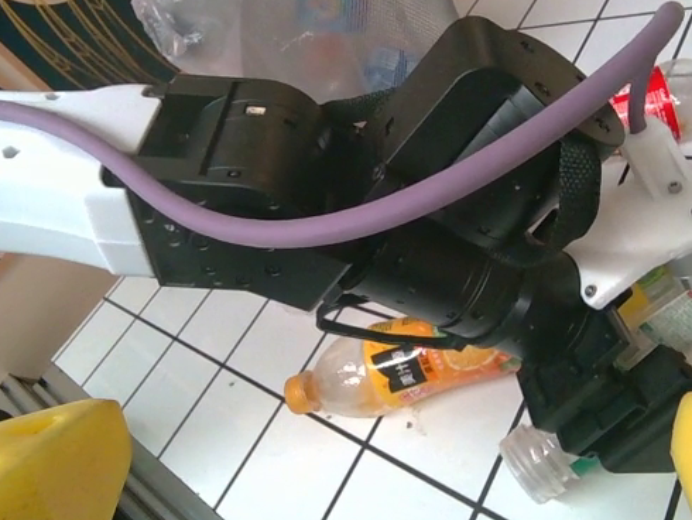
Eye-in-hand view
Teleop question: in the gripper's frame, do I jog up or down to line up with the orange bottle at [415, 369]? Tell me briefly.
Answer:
Shift down.
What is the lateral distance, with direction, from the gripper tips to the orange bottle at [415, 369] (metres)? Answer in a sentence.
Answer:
The off-center distance of the orange bottle at [415, 369] from the gripper centerline is 0.017 metres right.
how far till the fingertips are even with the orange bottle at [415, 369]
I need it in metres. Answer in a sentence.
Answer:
To be level with the orange bottle at [415, 369], the gripper must still advance 0.221 metres.
